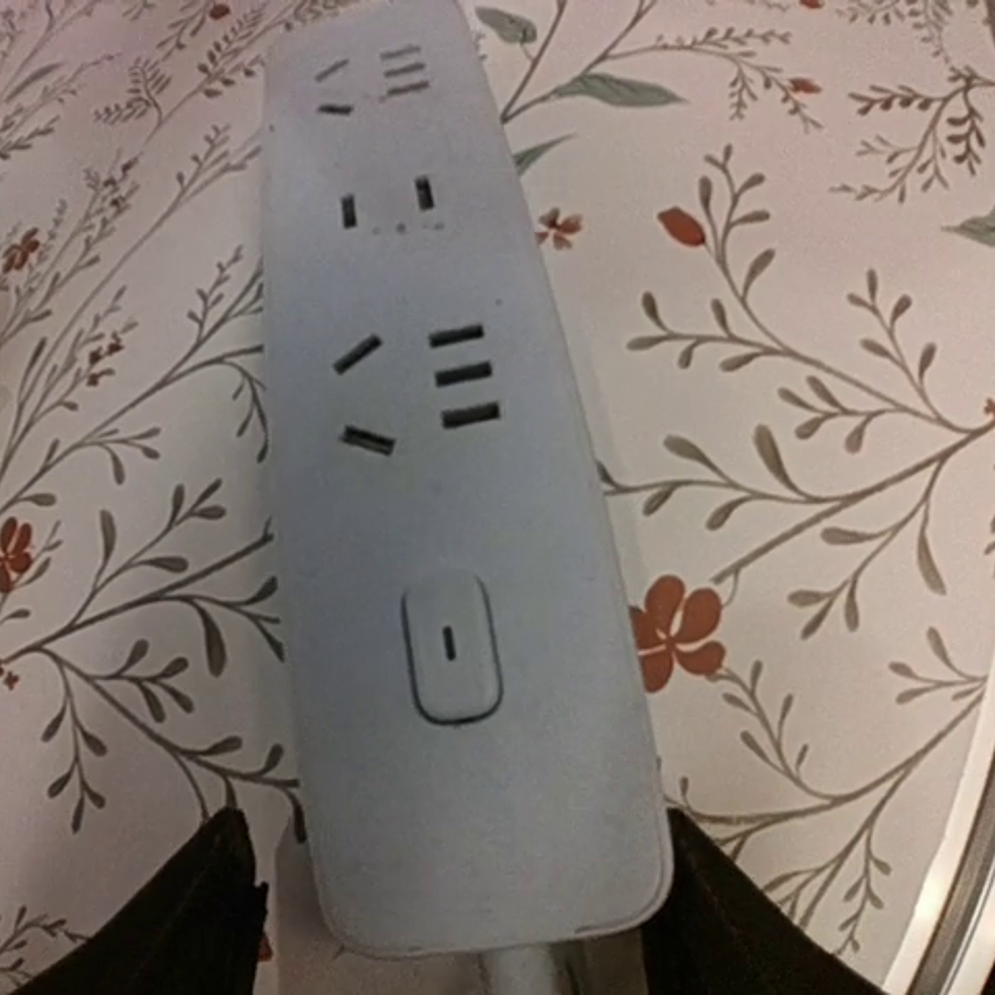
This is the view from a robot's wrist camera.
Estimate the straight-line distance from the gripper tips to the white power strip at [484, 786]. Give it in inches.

1.0 inches.

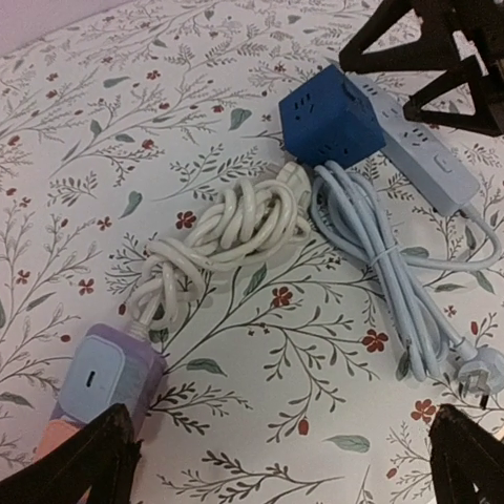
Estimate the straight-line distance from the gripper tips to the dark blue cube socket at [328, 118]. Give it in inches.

8.2 inches.

